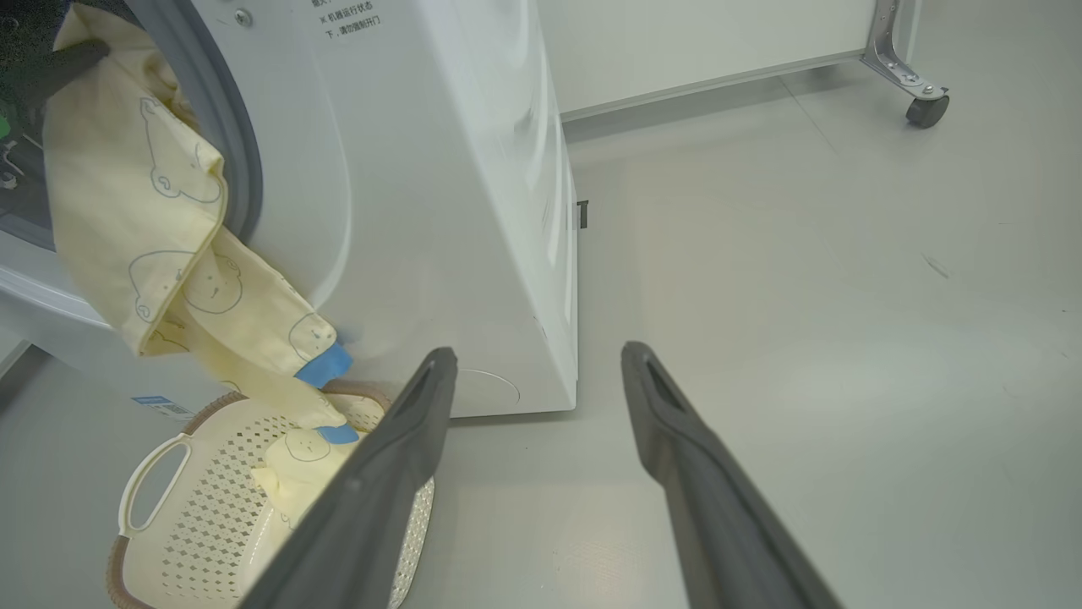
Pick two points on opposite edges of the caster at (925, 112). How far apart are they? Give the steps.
True span ≈ 6.5 cm
Opposite edges: (906, 115), (946, 110)
Apparent span = √((946 − 906)² + (115 − 110)²) = 40 px
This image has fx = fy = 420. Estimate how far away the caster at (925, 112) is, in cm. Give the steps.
Depth = focal length × true span / apparent span = 420 × 6.5 / 40 = 68.2 cm
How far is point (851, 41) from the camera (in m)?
0.767
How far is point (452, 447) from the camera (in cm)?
55.5
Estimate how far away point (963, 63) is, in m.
0.807
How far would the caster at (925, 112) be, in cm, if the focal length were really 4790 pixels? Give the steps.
Depth = focal length × true span / apparent span = 4790 × 6.5 / 40 = 778.4 cm
